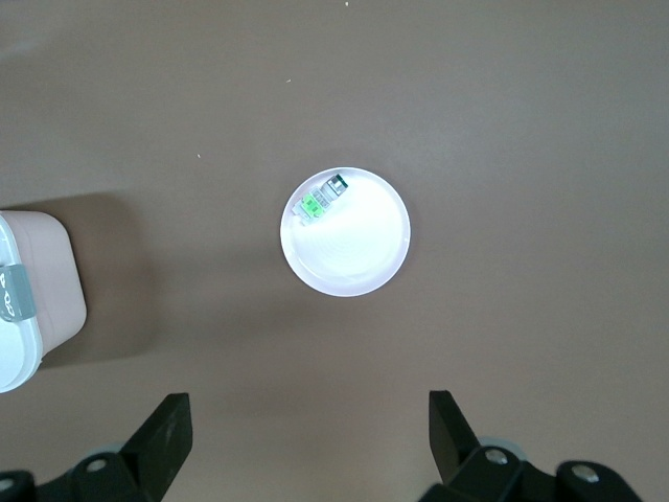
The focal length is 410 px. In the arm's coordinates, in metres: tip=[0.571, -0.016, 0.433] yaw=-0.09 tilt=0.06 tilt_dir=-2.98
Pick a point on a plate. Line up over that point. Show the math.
Plate: pixel (351, 251)
Going straight down, the gripper lands at: (345, 254)
Error right in the image ~ 0.010 m
Error up in the image ~ 0.004 m
Image right, in the arm's axes = (cos(yaw), sin(yaw)) = (cos(-0.09), sin(-0.09)) = (0.996, -0.090)
Image up, in the arm's axes = (-sin(yaw), cos(yaw)) = (0.090, 0.996)
Move = error right * image right + error up * image up = 0.010 * (0.996, -0.090) + 0.004 * (0.090, 0.996) = (0.010, 0.003) m
Target = tip + move = (0.571, -0.016) + (0.010, 0.003) = (0.581, -0.013) m
Length of the move = sqrt(0.010**2 + 0.003**2) = 0.010 m
Lined up before the move (within 0.02 m)? 0.010 < 0.02, so yes
